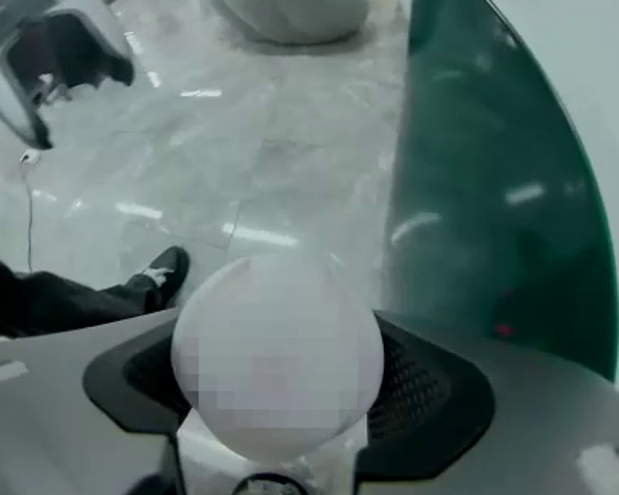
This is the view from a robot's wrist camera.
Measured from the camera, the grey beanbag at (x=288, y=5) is 61cm away.
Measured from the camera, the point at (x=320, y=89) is 78cm away.
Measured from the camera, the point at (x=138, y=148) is 74cm away.
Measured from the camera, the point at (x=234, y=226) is 64cm away.
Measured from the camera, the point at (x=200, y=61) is 88cm away.
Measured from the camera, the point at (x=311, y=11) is 65cm away.
